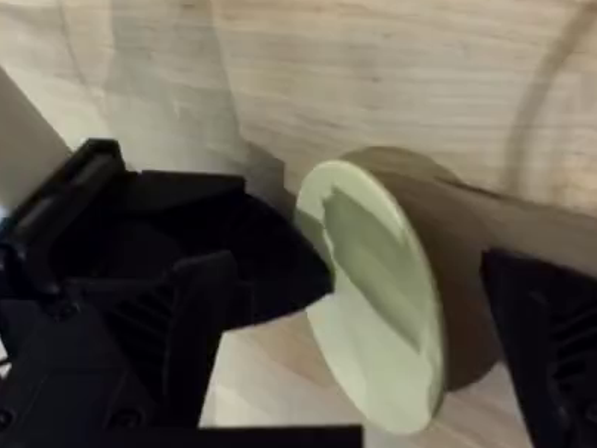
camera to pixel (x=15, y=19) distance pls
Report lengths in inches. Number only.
17
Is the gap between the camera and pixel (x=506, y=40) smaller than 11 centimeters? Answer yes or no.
No
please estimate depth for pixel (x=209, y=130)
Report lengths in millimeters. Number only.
301
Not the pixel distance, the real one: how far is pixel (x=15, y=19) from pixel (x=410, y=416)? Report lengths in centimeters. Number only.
41
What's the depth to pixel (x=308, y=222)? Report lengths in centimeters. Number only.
25
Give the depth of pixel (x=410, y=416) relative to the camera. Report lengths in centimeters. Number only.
20
